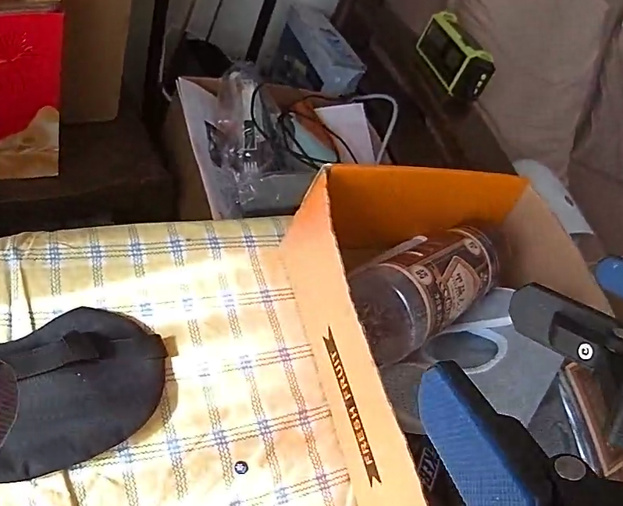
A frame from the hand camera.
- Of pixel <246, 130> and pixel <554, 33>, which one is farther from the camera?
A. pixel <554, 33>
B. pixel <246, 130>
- A
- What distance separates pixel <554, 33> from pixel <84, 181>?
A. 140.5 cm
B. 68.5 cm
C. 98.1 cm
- C
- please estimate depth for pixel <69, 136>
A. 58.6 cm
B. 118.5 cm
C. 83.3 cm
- A
